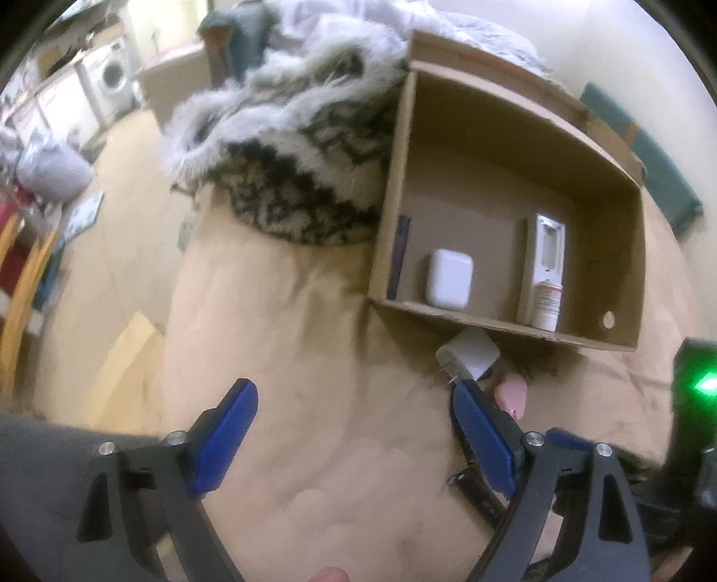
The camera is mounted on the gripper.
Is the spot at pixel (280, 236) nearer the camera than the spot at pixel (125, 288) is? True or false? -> True
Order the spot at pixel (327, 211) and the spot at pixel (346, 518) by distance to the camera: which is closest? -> The spot at pixel (346, 518)
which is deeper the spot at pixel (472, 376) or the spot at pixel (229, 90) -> The spot at pixel (229, 90)
